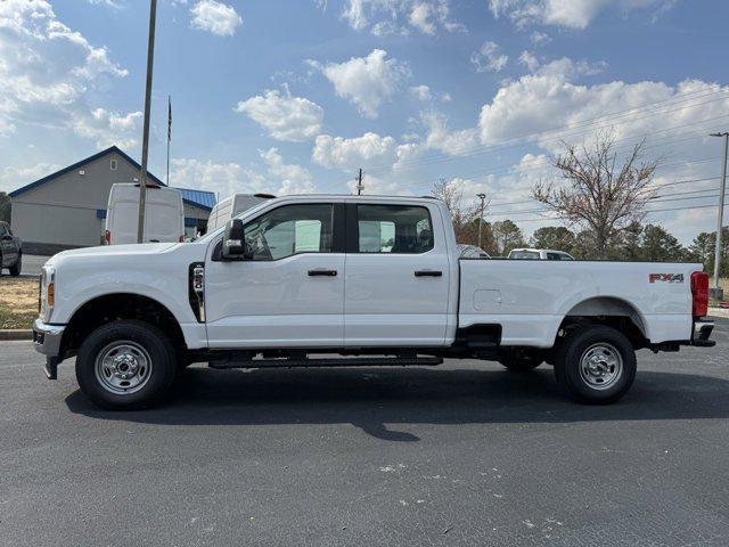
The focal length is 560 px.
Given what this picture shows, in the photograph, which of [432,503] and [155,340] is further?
[155,340]

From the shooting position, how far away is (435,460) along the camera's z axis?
4172 mm

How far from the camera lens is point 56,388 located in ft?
19.6

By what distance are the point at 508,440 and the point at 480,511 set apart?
1.36m

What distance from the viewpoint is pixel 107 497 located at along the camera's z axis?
3484 mm

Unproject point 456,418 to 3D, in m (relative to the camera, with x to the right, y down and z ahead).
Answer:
(0.85, 1.35, 5.22)

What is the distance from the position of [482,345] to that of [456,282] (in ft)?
2.28

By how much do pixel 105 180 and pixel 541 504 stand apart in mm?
40818

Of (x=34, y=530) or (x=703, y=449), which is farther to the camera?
(x=703, y=449)

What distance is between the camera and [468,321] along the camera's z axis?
551 cm

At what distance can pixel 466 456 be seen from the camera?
4285 millimetres

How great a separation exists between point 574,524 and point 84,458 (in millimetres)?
3352

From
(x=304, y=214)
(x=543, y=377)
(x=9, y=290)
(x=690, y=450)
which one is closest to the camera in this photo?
(x=690, y=450)

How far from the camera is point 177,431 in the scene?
4.72m

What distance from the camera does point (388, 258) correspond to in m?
5.39

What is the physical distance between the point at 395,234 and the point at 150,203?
9643 mm

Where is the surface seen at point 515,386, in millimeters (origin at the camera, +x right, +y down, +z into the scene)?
(1770, 1330, 6613)

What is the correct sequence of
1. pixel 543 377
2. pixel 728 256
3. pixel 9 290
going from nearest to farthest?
1. pixel 543 377
2. pixel 9 290
3. pixel 728 256

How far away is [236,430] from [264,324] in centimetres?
99

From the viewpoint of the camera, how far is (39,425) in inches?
188

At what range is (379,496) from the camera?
357cm

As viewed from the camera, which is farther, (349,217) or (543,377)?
(543,377)

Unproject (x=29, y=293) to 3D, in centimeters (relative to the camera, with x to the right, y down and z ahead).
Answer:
(-793, 47, 1333)
